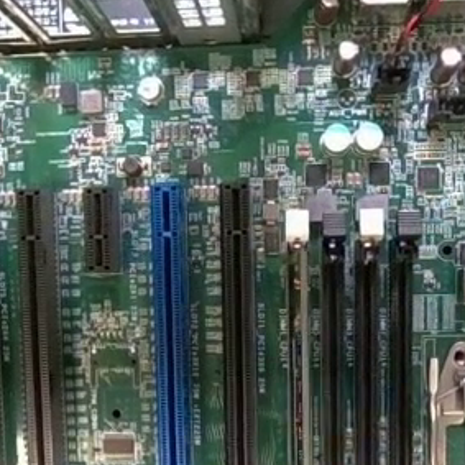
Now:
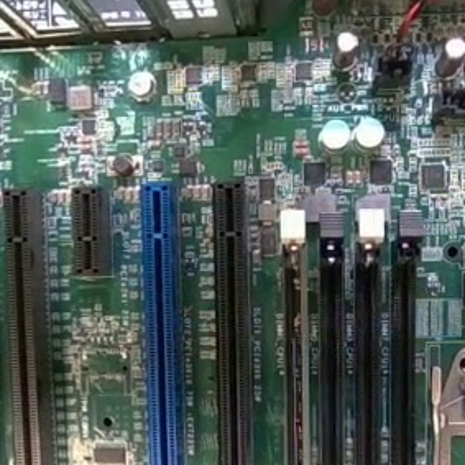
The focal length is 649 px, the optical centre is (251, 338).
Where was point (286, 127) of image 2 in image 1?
[289, 130]
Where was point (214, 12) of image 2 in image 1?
[221, 20]
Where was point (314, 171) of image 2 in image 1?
[316, 173]
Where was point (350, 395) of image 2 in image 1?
[350, 386]
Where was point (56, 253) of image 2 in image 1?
[67, 251]
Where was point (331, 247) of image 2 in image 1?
[332, 245]
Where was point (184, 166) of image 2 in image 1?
[192, 168]
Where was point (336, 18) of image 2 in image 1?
[336, 28]
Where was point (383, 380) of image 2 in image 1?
[382, 372]
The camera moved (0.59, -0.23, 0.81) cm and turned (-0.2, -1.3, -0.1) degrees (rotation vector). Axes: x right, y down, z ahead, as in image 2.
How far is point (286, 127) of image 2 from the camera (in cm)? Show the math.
In image 1: (289, 130)
Lens distortion: small
Without the rotation = (289, 130) rotated by (0.2, 1.3, 0.1) degrees = (304, 127)
Shift in x = 304 - 286 = 18 px
Pixels from centre = 304 - 251 = 53 px
Depth = (focal length * move right - pixels from centre * move ahead) / shift = (649 * 0.59 - 53 * 0.81) / 18 = (382.91 - 42.93) / 18 = 339.98 / 18 = 18.9 cm
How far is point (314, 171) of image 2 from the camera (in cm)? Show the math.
In image 1: (316, 173)
Lens distortion: small
Without the rotation = (316, 173) rotated by (0.2, 1.3, 0.1) degrees = (331, 170)
Shift in x = 331 - 314 = 17 px
Pixels from centre = 331 - 251 = 80 px
Depth = (focal length * move right - pixels from centre * move ahead) / shift = (649 * 0.59 - 80 * 0.81) / 17 = (382.91 - 64.8) / 17 = 318.11 / 17 = 18.7 cm
